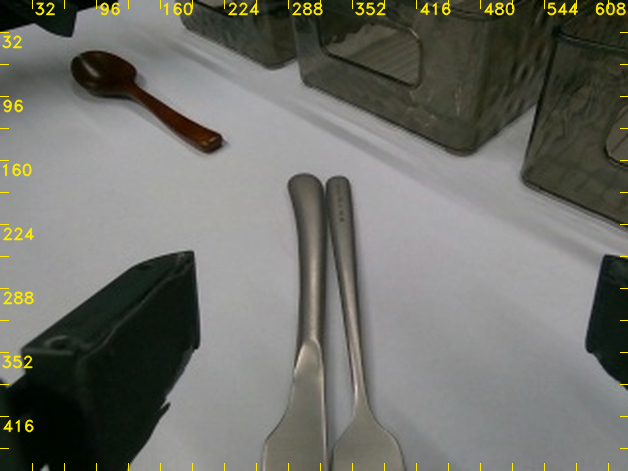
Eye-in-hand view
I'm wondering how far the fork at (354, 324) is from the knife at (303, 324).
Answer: about 2.0 centimeters
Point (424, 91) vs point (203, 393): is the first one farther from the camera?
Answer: yes
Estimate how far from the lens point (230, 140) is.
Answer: about 27.7 centimeters
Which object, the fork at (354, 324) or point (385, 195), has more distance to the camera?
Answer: point (385, 195)
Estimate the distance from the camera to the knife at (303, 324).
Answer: about 17.1 centimeters
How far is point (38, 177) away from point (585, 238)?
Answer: about 30.9 centimeters
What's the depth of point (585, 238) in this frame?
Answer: about 18.1 centimeters
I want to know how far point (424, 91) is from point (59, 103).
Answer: about 28.4 centimeters
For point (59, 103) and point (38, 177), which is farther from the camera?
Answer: point (59, 103)
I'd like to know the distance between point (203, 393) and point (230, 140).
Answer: about 16.7 centimeters
